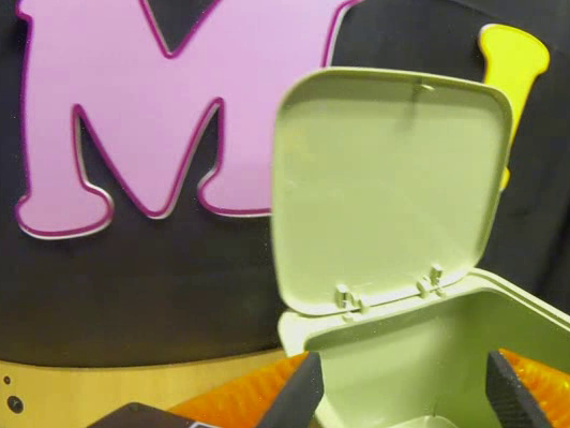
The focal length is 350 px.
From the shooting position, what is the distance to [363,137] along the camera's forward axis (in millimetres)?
201

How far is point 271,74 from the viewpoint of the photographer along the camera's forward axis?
294mm

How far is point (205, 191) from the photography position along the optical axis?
1.090ft

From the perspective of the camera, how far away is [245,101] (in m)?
0.301

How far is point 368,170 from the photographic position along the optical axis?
21.2 centimetres

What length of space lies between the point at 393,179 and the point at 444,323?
190 millimetres

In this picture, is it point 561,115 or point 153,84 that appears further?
point 561,115

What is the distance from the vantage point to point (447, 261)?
26.9 cm

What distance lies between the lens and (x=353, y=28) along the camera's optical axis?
289 millimetres

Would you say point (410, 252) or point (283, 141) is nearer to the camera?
point (283, 141)

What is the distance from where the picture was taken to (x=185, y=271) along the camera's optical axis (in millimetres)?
376

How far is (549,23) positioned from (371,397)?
24.94 inches

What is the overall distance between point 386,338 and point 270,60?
1.008ft

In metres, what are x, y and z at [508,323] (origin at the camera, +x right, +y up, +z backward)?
(0.190, -0.115, -0.242)

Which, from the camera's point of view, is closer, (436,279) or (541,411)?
(541,411)

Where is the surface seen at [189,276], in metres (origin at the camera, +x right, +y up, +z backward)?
(-0.113, -0.078, -0.380)

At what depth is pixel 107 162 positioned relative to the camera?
0.296m

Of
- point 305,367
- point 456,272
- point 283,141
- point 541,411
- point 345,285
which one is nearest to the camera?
point 541,411

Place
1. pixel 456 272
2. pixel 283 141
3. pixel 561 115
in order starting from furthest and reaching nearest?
pixel 561 115 > pixel 456 272 > pixel 283 141

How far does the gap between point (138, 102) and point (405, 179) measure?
244 millimetres

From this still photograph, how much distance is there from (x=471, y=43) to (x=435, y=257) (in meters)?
0.298

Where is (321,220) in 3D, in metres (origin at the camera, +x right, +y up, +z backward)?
(0.024, -0.005, -0.221)

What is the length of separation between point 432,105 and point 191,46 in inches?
8.51
